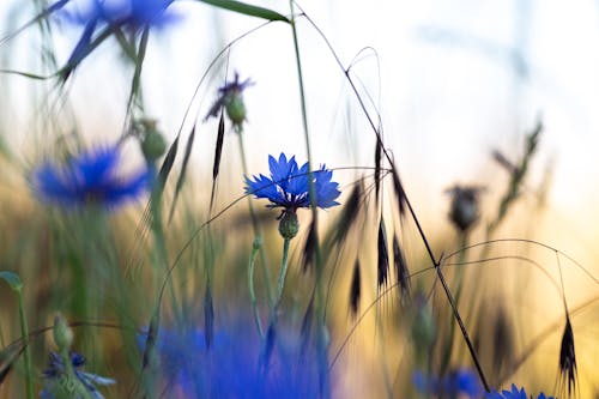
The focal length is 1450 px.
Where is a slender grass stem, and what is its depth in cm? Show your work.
Position in the image: (409, 205)
Edge pixels: (290, 0), (488, 388)
Span in the image = sqrt((488 - 290)**2 + (388 - 0)**2) = 436 px
Actual span ~ 13.6 cm
Depth = focal length * actual span / span in the image = 1450 * 13.6 / 436 = 45.2 cm
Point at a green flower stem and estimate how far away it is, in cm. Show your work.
Position in the image: (256, 223)
Edge pixels: (240, 127), (271, 304)
Span in the image = sqrt((271 - 240)**2 + (304 - 127)**2) = 180 px
Actual span ~ 6.8 cm
Depth = focal length * actual span / span in the image = 1450 * 6.8 / 180 = 54.8 cm
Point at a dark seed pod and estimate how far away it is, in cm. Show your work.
Position in the image: (568, 357)
Edge pixels: (567, 315), (569, 394)
Span in the image = sqrt((569 - 567)**2 + (394 - 315)**2) = 79 px
Actual span ~ 2.5 cm
Depth = focal length * actual span / span in the image = 1450 * 2.5 / 79 = 45.9 cm
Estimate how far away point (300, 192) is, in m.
0.508
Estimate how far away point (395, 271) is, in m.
0.458
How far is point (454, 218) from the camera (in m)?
0.634
